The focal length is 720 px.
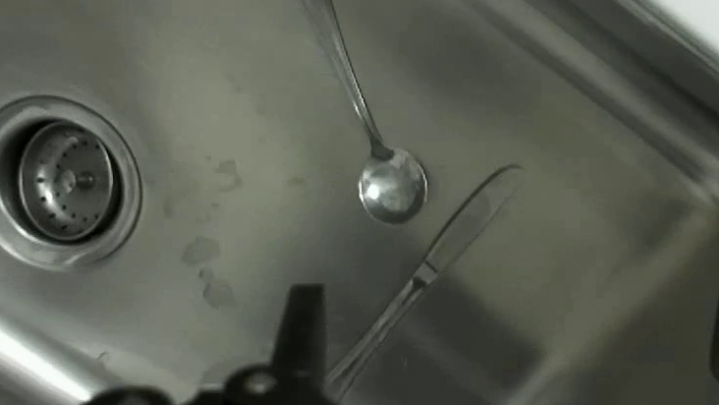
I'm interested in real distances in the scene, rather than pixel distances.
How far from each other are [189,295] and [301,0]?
20.8cm

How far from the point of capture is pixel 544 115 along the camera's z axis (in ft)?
1.42

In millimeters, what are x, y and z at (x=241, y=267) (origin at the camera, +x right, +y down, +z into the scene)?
(-79, 44, 483)

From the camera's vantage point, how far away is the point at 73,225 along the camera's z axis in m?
0.49

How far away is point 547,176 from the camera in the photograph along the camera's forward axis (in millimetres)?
443

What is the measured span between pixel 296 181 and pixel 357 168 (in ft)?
0.13

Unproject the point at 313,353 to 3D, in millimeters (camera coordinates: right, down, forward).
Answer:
(-8, 27, 129)

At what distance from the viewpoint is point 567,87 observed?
42.6 centimetres

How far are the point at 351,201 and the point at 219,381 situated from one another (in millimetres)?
161

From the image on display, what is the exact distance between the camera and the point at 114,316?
1.647ft

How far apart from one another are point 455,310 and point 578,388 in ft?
0.30

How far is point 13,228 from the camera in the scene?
494 millimetres

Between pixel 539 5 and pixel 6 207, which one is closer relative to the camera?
pixel 539 5

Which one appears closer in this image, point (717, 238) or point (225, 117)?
point (717, 238)

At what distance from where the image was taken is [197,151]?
469 millimetres

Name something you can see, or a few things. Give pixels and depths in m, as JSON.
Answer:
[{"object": "metal spoon", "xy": [392, 187], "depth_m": 0.457}, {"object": "knife", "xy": [424, 272], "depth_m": 0.468}, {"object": "drain", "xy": [66, 179], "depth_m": 0.486}, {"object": "steel sink", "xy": [191, 50], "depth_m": 0.453}]

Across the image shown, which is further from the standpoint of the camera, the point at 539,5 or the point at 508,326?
the point at 508,326

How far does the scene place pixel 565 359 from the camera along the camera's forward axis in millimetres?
464
